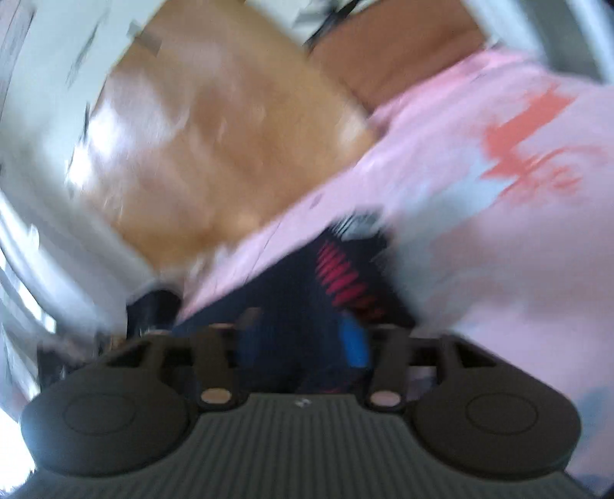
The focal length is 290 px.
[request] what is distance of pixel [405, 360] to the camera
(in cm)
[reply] 7.5 cm, roughly.
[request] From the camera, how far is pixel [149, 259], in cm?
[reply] Approximately 73.1 cm.
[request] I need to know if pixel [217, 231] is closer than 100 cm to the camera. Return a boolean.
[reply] true
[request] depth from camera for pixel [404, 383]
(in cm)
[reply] Around 6.4 cm.
